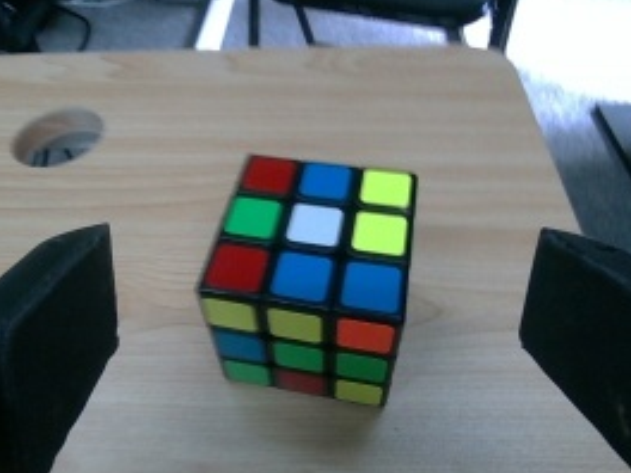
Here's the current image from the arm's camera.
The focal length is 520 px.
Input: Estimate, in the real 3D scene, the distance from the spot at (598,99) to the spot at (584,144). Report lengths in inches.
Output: Somewhere around 7.3 inches.
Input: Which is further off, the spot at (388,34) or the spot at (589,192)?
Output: The spot at (388,34) is further away.
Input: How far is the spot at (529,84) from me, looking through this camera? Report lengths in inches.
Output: 52.7 inches from the camera.
